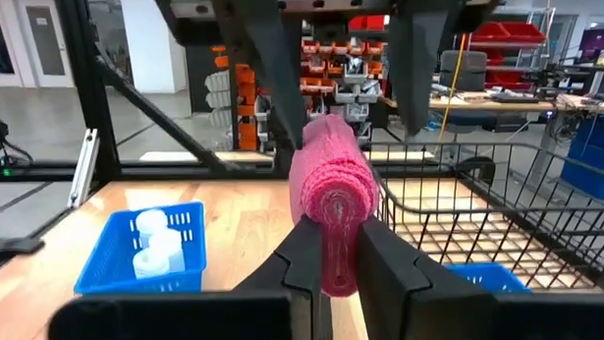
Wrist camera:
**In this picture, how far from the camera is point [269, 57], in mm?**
Point [269, 57] sits about 136 mm away.

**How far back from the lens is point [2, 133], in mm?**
Depth: 625 mm.

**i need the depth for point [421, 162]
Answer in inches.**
27.8 in, roughly.

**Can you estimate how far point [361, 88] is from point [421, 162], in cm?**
The distance is about 150.5 cm.

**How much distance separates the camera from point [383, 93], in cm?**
The depth is 219.8 cm.

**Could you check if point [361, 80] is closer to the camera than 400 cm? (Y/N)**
Y

